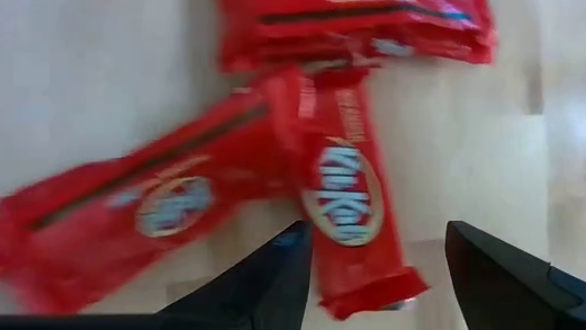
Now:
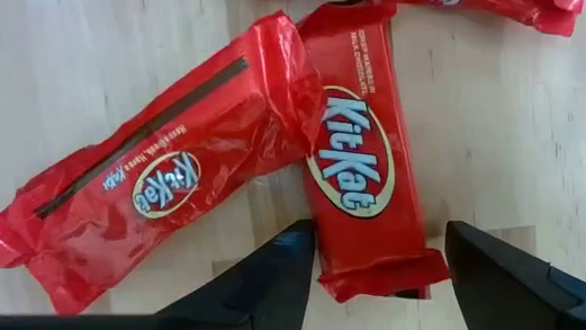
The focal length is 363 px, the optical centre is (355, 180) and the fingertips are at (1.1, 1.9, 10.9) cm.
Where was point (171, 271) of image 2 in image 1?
[141, 292]
